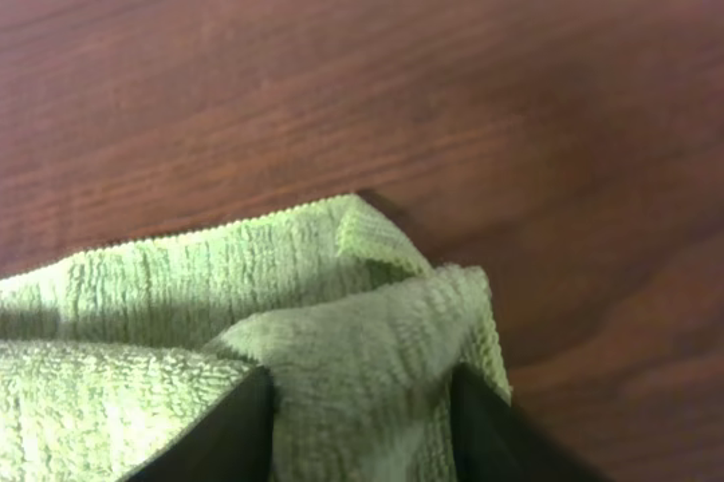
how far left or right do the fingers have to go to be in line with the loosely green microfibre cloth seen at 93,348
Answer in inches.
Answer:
left by 2.9 inches
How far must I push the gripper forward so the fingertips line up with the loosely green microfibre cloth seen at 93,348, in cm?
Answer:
2.6 centimeters
